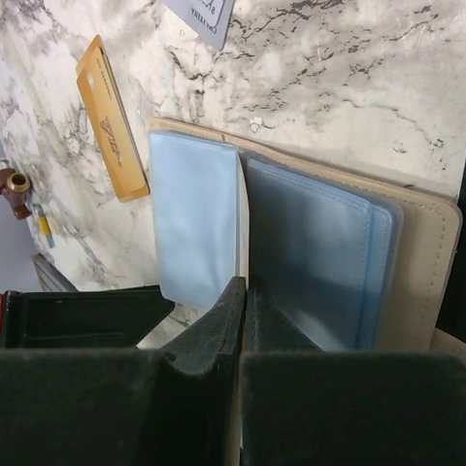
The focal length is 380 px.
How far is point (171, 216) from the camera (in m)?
0.197
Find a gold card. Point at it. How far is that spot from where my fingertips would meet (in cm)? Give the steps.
Where the fingertips would meet: pixel (250, 285), depth ≈ 14.9 cm
Gold card: pixel (95, 80), depth ≈ 23.9 cm
Forward = object depth − fingertip depth = 23.9 − 14.9 = 9.0 cm
Right of the fingertips ≈ -10.1 cm
Down from the fingertips ≈ -11.7 cm
Total distance = √(forward² + right² + down²) = √(9.0² + (-10.1)² + (-11.7)²) = 17.9 cm
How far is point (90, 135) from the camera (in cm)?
28.1
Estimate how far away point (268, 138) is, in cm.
14.5
